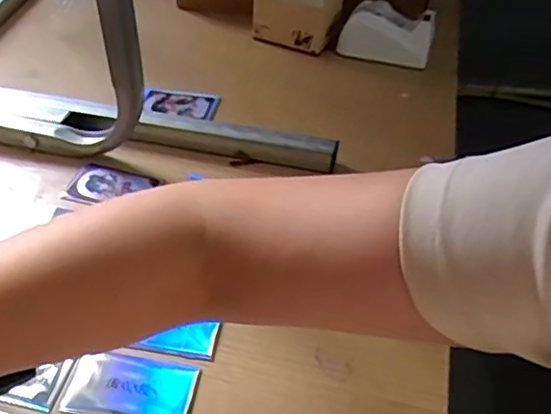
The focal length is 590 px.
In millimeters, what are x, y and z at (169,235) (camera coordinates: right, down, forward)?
(-53, 14, 281)

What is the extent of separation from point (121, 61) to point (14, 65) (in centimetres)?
31.3

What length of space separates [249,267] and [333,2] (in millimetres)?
607

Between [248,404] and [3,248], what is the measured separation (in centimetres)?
22.8

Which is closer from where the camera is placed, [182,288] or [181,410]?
[182,288]

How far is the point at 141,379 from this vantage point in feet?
1.414

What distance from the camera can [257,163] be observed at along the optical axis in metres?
0.651

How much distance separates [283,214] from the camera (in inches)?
11.17

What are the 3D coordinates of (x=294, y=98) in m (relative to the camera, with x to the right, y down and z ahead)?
(0.018, -0.130, 0.763)

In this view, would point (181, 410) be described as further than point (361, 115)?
No

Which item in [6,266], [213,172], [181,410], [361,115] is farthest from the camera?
[361,115]

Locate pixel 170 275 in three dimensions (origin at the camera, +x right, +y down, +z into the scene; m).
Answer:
(-0.052, 0.033, 0.279)

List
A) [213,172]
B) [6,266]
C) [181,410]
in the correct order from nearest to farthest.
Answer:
[6,266] < [181,410] < [213,172]

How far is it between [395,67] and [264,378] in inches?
19.74

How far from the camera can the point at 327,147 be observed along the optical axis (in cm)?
63.3

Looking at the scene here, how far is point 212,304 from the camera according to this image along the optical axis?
0.296 metres

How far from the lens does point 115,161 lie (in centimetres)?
64.0

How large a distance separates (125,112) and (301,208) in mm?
355

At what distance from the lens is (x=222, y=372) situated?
0.446 m

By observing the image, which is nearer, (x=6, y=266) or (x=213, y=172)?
(x=6, y=266)

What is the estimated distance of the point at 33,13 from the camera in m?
0.842

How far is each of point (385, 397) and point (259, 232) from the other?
226 millimetres

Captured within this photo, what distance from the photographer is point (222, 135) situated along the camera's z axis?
25.54 inches
